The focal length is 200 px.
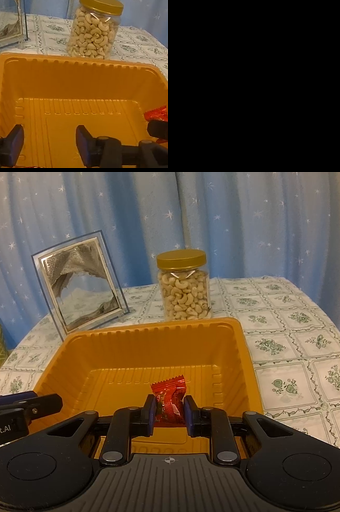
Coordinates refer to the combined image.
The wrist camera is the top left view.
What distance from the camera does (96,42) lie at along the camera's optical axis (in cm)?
39.5

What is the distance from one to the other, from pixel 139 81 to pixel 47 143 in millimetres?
191

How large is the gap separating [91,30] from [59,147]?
0.237 meters

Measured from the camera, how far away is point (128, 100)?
35.4 cm

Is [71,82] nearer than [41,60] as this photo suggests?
No

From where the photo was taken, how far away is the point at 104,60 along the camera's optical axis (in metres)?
0.313

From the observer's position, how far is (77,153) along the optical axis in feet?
0.803

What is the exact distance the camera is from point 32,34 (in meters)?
0.475

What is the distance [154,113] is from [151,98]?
0.369ft

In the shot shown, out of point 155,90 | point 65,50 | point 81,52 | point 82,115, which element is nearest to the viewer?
point 82,115

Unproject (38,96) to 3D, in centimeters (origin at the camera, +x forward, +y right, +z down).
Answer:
(29.8, -6.9, 2.0)

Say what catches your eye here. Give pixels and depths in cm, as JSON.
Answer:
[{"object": "orange tray", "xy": [157, 78], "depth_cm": 32.8}]

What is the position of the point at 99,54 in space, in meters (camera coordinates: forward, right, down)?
(0.421, 0.034, -0.063)

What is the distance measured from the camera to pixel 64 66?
287 millimetres

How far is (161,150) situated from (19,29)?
38.4 centimetres

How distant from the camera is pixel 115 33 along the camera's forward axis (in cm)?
41.1

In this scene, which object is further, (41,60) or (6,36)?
(6,36)

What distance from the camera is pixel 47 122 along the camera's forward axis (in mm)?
272
